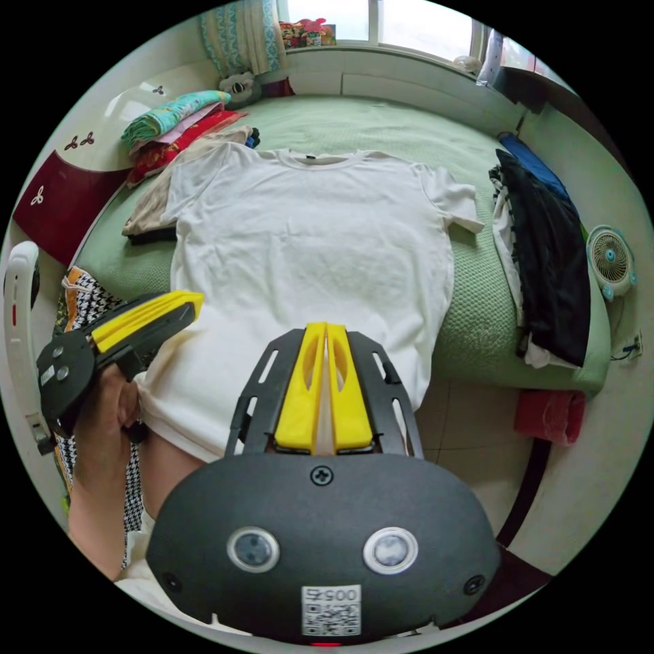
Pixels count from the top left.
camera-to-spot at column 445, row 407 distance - 55.8 centimetres.
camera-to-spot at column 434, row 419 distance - 55.4 centimetres.
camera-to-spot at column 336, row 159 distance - 30.8 centimetres.
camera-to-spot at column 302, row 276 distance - 24.3 centimetres.
